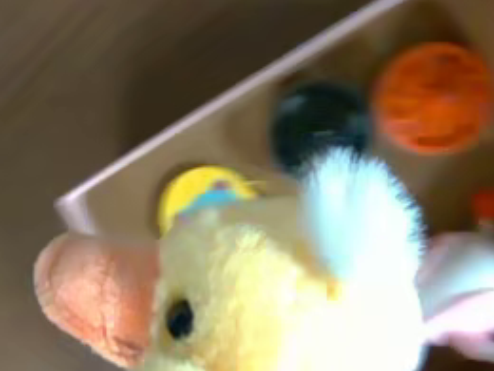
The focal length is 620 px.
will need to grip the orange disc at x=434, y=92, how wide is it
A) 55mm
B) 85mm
A) 55mm
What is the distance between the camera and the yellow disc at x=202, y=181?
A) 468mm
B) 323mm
B) 323mm
